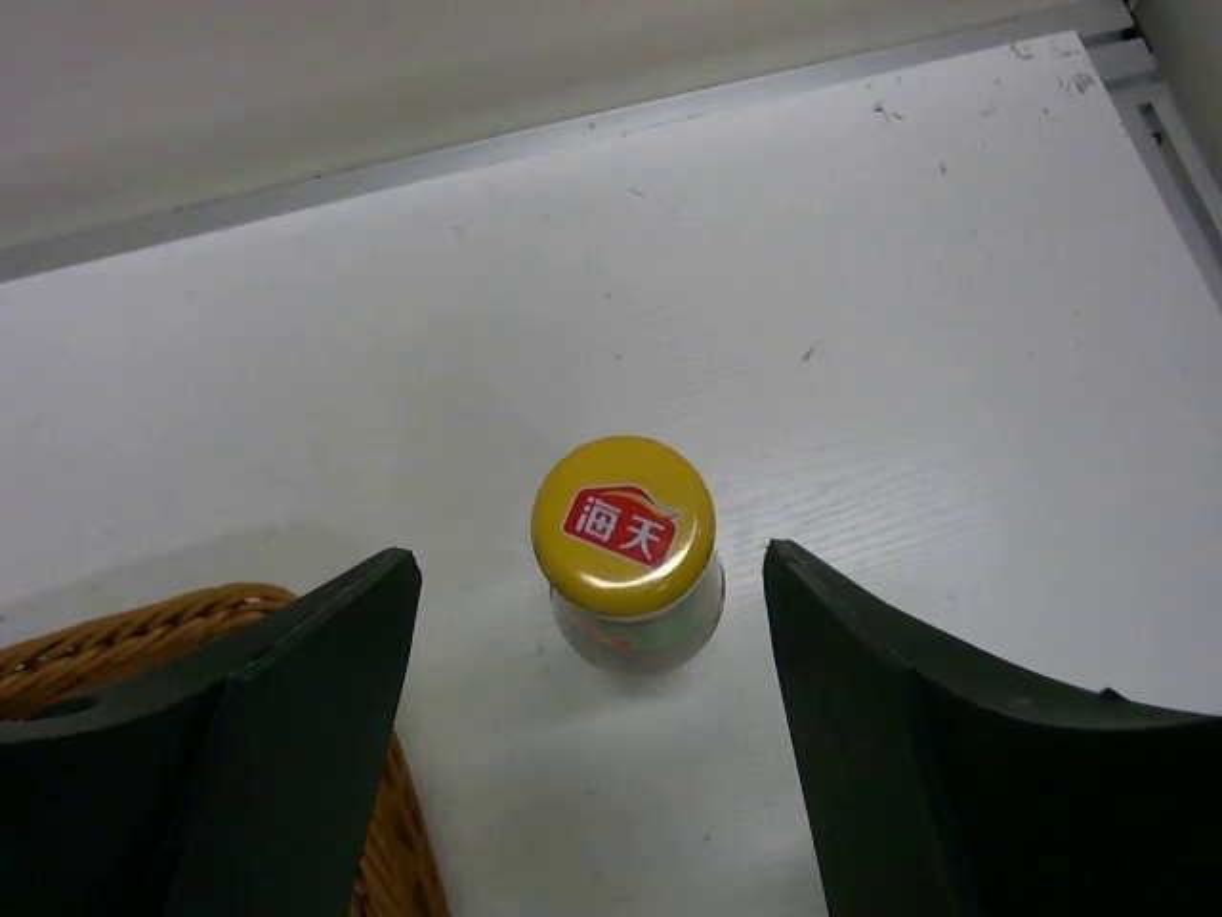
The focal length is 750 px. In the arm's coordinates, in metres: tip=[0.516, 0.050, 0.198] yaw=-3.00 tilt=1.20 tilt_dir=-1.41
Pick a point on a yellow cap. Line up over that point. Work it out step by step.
Yellow cap: pixel (625, 530)
Spot straight below the gripper: (589, 562)
Gap right in the image ~ 0.008 m
Gap up in the image ~ 0.003 m
Image right, in the arm's axes = (cos(yaw), sin(yaw)) = (cos(-3.00), sin(-3.00)) = (-0.990, -0.141)
Image up, in the arm's axes = (-sin(yaw), cos(yaw)) = (0.141, -0.990)
Move = gap right * image right + gap up * image up = 0.008 * (-0.990, -0.141) + 0.003 * (0.141, -0.990) = (-0.007, -0.004) m
Goal = tip + move = (0.516, 0.050) + (-0.007, -0.004) = (0.509, 0.046) m
Length of the move = sqrt((-0.007)**2 + (-0.004)**2) = 0.008 m
Lined up before the move (within 0.02 m)? 0.008 < 0.02, so yes
